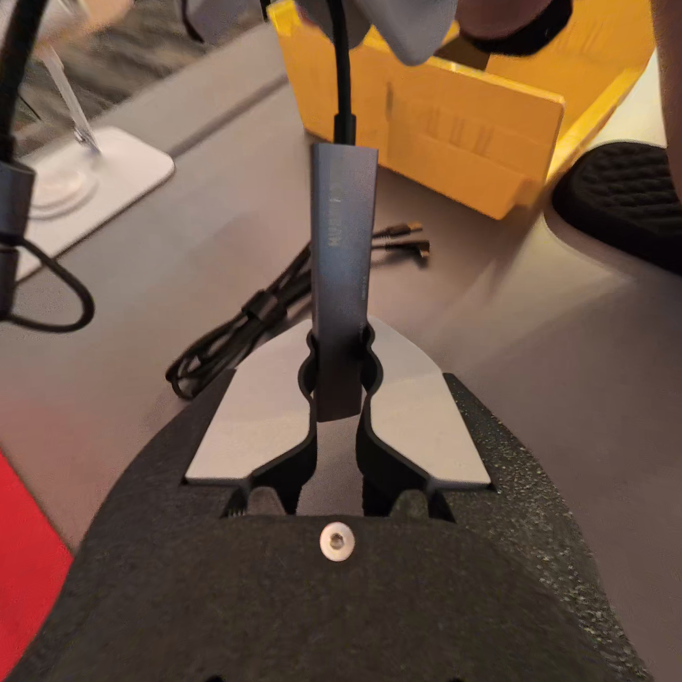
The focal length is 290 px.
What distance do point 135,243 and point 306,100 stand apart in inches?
9.45

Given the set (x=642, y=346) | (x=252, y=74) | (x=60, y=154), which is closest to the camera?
(x=642, y=346)

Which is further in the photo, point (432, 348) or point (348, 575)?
point (432, 348)

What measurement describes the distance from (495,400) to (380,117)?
10.70 inches

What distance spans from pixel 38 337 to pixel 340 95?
31.5cm

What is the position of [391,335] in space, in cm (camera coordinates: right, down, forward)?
(2.0, -0.2, 11.3)

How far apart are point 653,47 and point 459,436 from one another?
429 mm

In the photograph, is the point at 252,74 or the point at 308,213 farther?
the point at 252,74

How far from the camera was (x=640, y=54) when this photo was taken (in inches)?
10.50

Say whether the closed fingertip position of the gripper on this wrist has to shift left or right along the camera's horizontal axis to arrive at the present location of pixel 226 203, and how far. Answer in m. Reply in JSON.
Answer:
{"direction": "left", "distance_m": 0.122}

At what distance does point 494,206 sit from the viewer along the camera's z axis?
0.851ft

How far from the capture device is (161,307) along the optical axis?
0.25 metres

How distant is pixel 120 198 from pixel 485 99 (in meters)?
0.36

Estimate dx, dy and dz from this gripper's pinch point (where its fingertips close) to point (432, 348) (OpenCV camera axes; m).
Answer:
(0.072, 0.015, 0.077)

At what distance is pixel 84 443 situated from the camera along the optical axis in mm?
206

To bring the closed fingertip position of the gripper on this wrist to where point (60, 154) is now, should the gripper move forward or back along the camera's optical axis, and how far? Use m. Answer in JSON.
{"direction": "forward", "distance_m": 0.214}

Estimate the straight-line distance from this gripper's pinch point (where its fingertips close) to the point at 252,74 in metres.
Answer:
0.50

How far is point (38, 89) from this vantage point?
6.716 feet

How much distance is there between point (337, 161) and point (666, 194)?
326 millimetres

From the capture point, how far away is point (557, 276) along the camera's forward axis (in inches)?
9.47

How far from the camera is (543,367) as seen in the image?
0.21 metres

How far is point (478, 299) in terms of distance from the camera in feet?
0.78

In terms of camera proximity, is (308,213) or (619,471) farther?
(308,213)

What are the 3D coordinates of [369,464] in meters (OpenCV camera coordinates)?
(0.007, 0.031, 0.072)

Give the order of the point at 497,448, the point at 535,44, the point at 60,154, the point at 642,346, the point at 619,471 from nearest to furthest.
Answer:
the point at 497,448, the point at 535,44, the point at 619,471, the point at 642,346, the point at 60,154

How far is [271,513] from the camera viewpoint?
0.06 m

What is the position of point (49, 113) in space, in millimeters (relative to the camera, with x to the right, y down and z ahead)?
(-1917, -1494, 1879)
